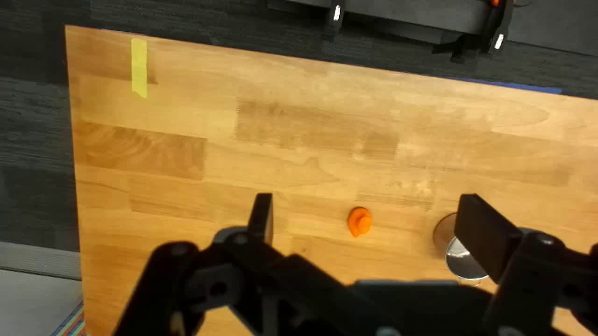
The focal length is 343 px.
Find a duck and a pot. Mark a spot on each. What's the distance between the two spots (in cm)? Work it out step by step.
Duck: pixel (359, 221), depth ≈ 58.8 cm
Pot: pixel (462, 262), depth ≈ 60.4 cm
Gap in the image plane ≈ 19.8 cm
Depth gap = 60.4 - 58.8 = 1.6 cm
Distance = √(gap in the image plane² + depth gap²) = √(19.8² + 1.6²) = 19.9 cm
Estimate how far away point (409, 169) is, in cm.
57.6
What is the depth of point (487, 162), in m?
0.57
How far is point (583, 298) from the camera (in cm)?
11.2
